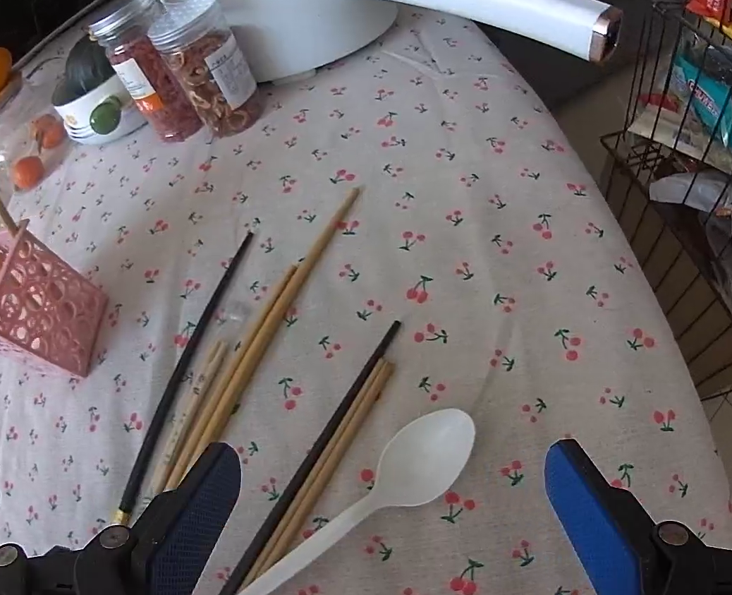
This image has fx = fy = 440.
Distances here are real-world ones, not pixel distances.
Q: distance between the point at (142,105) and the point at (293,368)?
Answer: 278 mm
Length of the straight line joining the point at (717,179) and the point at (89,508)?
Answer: 532 mm
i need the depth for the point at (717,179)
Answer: 266 mm
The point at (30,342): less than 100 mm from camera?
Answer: no
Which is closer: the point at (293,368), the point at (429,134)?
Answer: the point at (293,368)
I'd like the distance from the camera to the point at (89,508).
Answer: 216 mm
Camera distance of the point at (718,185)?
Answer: 265 mm
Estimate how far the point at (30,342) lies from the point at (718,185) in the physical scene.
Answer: 520 mm
